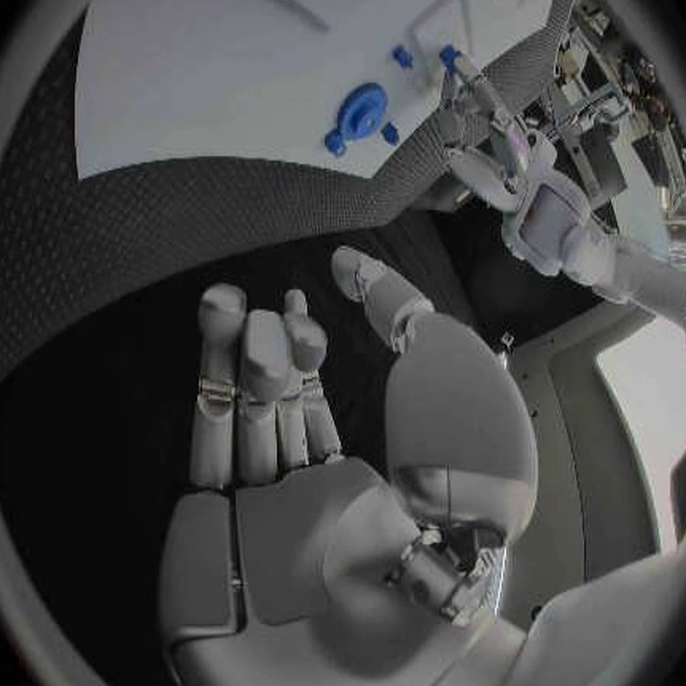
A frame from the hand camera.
- Can you tell how far the point at (x=296, y=128) is from the camera?
A. 76 centimeters
B. 16 centimeters
C. 35 centimeters
D. 165 centimeters
- B
- The point at (x=188, y=175) and the point at (x=296, y=128): distance?
A. 19 centimeters
B. 11 centimeters
C. 3 centimeters
D. 6 centimeters
- B
- distance from camera to the point at (x=349, y=198)?
A. 64 centimeters
B. 38 centimeters
C. 14 centimeters
D. 23 centimeters
- B
- Less than 8.9 centimeters from the camera: is that where the point at (x=188, y=175) is?
A. Yes
B. No
- B
- What's the z-distance of the point at (x=209, y=161) from the camera?
A. 14 centimeters
B. 21 centimeters
- A
- Estimate how far from the lens the point at (x=370, y=206) is.
A. 95 centimeters
B. 48 centimeters
C. 25 centimeters
- B
- Which object has the greater depth, the point at (x=441, y=206) or the point at (x=371, y=185)?
A. the point at (x=441, y=206)
B. the point at (x=371, y=185)
- A
- How distant is the point at (x=441, y=206) from the point at (x=349, y=198)?
A. 141 centimeters
B. 77 centimeters
- A
